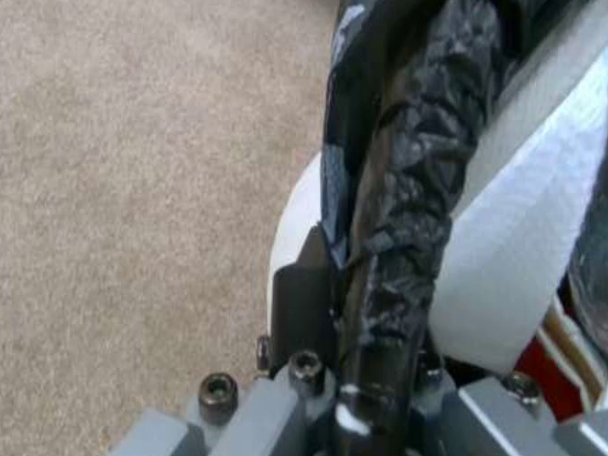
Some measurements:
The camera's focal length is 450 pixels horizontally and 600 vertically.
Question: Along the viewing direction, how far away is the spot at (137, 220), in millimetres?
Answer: 522mm

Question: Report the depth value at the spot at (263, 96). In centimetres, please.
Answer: 71.3cm

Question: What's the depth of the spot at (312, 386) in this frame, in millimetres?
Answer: 96mm

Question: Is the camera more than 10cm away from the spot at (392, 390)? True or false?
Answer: false

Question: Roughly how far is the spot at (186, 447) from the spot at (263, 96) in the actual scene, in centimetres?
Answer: 66.3cm

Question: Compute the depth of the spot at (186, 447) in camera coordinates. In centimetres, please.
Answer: 7.9cm

